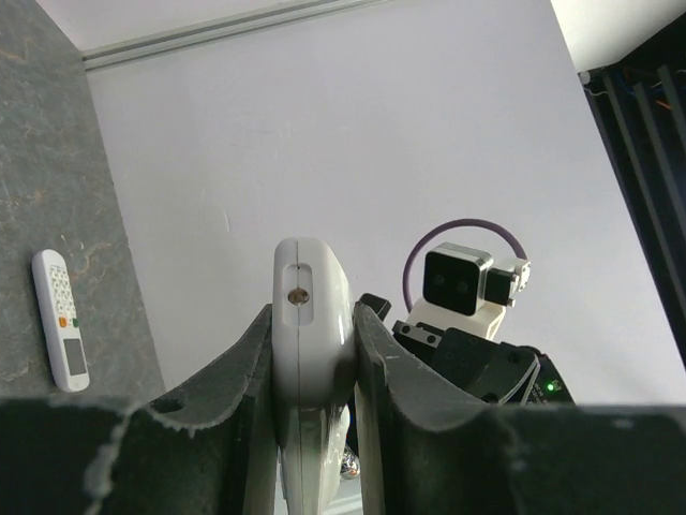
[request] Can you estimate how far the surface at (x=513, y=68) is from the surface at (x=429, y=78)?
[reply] 7.0 in
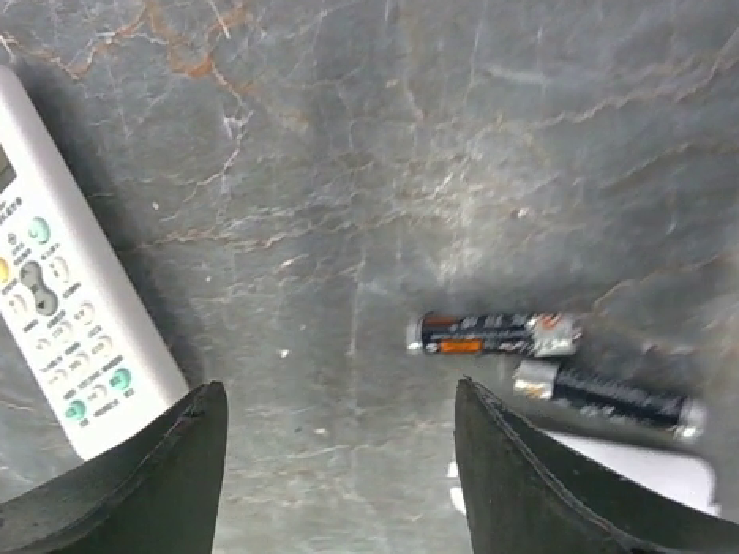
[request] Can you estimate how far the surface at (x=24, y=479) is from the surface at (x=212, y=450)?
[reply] 7.3 in
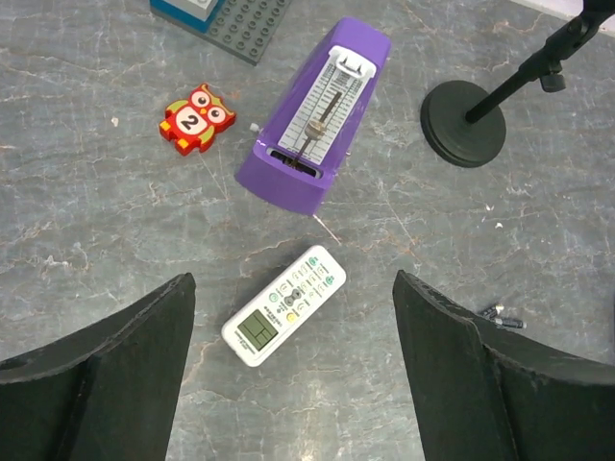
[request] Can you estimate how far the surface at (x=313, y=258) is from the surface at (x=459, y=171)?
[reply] 9.1 in
